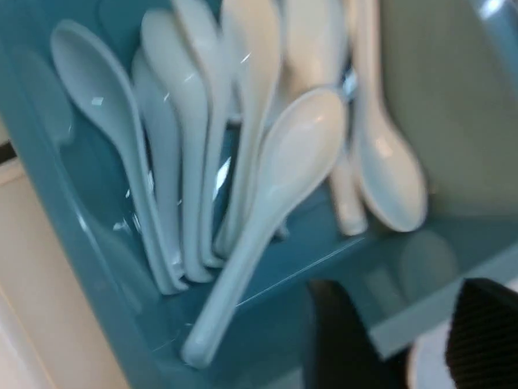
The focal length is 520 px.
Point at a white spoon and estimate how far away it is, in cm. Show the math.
Position in the image: (287, 162)
Edges: (186, 361), (333, 88)
Size in the image = sqrt((333 - 186)^2 + (361 - 88)^2) = 310 px
Actual size: about 15.1 cm
Depth = focal length * actual size / size in the image = 520 * 15.1 / 310 = 25.3 cm
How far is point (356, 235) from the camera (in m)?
0.30
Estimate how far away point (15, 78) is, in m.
0.20
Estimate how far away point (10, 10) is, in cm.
24.6
